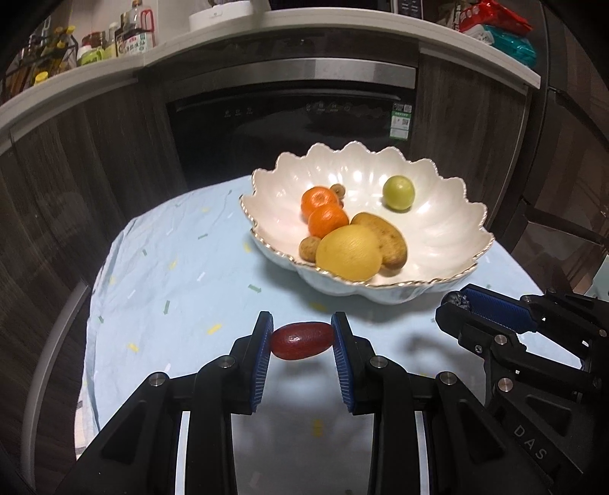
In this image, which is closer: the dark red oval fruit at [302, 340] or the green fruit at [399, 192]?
the dark red oval fruit
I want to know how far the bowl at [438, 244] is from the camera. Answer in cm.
approx. 25.0 cm
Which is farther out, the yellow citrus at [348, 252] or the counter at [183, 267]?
the counter
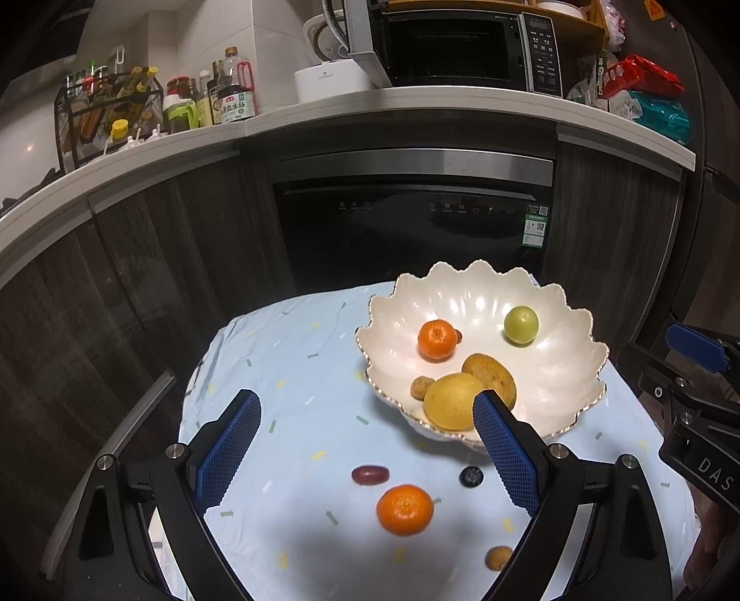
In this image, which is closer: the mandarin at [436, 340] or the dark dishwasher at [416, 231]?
the mandarin
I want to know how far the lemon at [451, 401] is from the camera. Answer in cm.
approx. 22.8 cm
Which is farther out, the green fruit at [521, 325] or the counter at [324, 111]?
the counter
